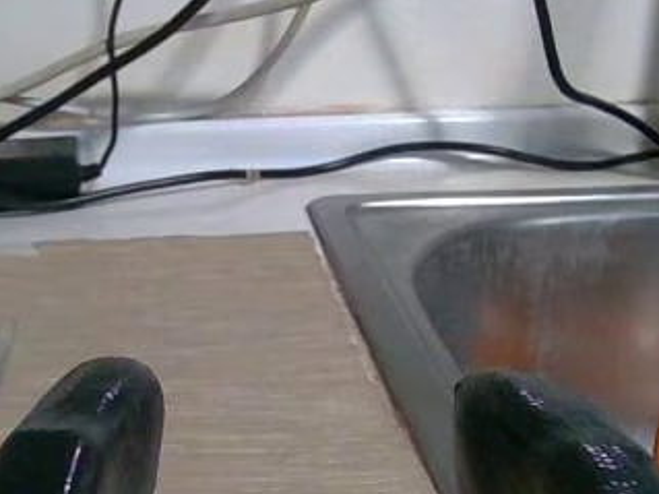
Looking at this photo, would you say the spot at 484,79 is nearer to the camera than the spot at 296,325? No.
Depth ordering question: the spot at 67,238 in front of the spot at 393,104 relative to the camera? Yes.
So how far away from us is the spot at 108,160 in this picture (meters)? 0.524
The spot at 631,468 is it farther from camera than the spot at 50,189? No.
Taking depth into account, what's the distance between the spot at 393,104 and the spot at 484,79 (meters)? 0.061
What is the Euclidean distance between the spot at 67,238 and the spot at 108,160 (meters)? 0.093
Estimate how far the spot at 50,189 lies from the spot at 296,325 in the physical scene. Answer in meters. 0.218
